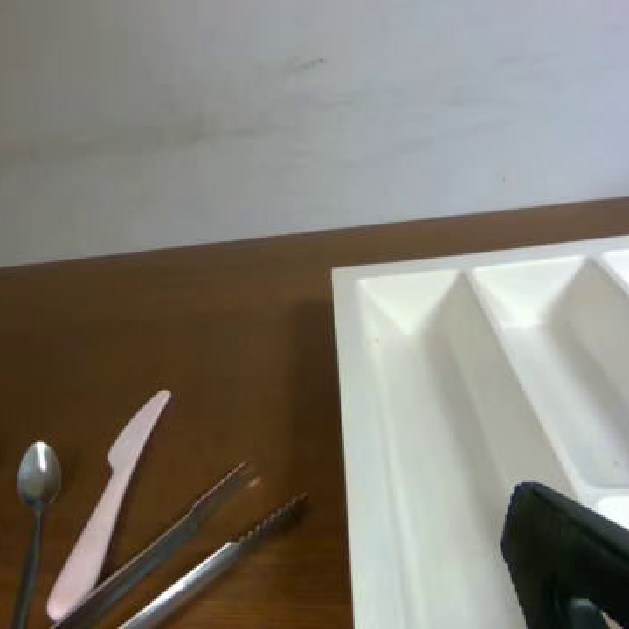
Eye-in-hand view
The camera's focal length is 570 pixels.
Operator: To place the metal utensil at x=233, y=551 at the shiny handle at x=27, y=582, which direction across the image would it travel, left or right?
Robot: Left.
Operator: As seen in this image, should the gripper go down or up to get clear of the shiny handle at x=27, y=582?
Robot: Up.
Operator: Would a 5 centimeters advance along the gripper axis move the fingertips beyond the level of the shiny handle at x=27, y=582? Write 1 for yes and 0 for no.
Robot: 0
